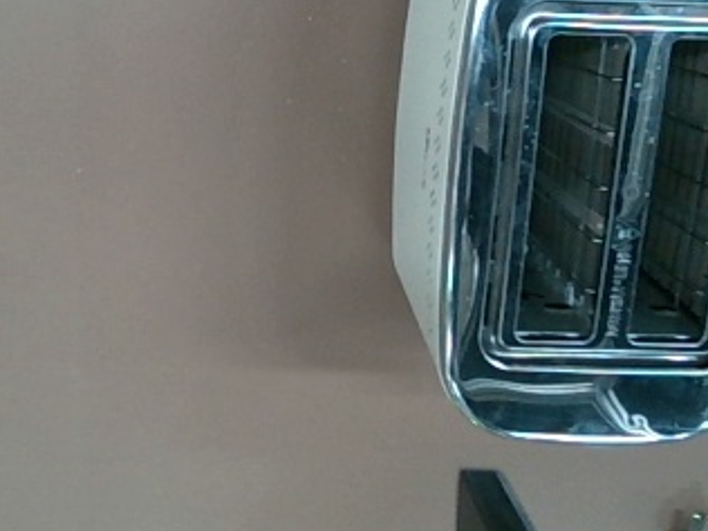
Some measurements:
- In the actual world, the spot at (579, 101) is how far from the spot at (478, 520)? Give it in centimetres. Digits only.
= 31.5
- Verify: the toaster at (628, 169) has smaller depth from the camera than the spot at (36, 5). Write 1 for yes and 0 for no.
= 1
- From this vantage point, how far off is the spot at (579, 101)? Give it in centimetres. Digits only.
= 42.0
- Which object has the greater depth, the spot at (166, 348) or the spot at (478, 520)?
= spot at (166, 348)
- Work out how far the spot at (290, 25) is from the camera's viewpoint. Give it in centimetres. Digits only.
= 52.0
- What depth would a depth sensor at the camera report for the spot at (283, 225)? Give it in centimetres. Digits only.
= 56.4
